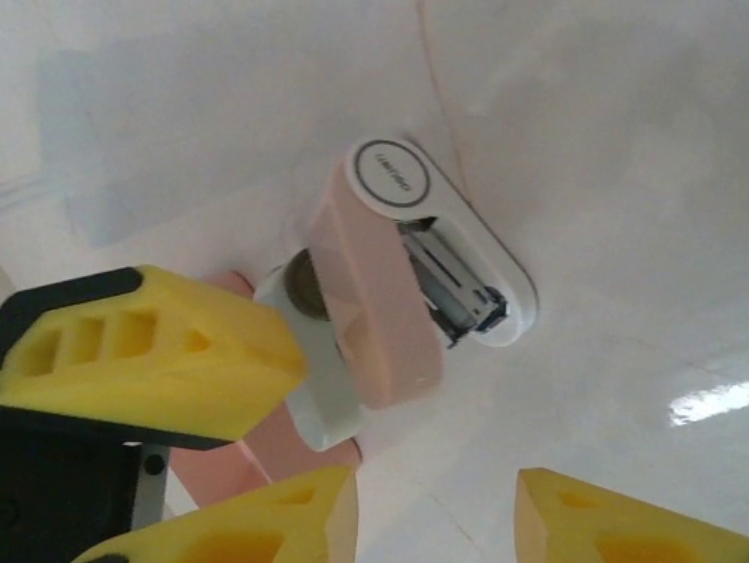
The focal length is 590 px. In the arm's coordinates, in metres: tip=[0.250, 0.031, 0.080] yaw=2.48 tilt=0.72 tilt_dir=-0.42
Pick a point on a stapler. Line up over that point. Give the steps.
Stapler: at (403, 262)
Where the gripper would land: (629, 296)
Offset right in the picture ≈ -0.047 m
Offset up in the picture ≈ 0.002 m
Picture right, in the arm's axes = (cos(yaw), sin(yaw)) = (cos(2.48), sin(2.48)) = (-0.789, 0.614)
Picture up, in the arm's axes = (-sin(yaw), cos(yaw)) = (-0.614, -0.789)
Move = offset right · picture right + offset up · picture up = -0.047 · (-0.789, 0.614) + 0.002 · (-0.614, -0.789) = (0.036, -0.030) m
New position = tip + move = (0.250, 0.031) + (0.036, -0.030) = (0.286, 0.001) m
Length of the move = √(0.036² + (-0.030)²) = 0.047 m
Lined up before moving (within 0.02 m)? 0.047 ≥ 0.02, so no
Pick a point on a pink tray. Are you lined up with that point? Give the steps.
Pink tray: at (275, 448)
Where the gripper would land: (629, 296)
Offset right in the picture ≈ -0.118 m
Offset up in the picture ≈ -0.119 m
Picture right, in the arm's axes = (cos(yaw), sin(yaw)) = (cos(2.48), sin(2.48)) = (-0.789, 0.614)
Picture up, in the arm's axes = (-sin(yaw), cos(yaw)) = (-0.614, -0.789)
Move = offset right · picture right + offset up · picture up = -0.118 · (-0.789, 0.614) + (-0.119) · (-0.614, -0.789) = (0.166, 0.021) m
New position = tip + move = (0.250, 0.031) + (0.166, 0.021) = (0.416, 0.052) m
Length of the move = √(0.166² + 0.021²) = 0.167 m
Lined up (within 0.02 m)? 0.167 ≥ 0.02, so no
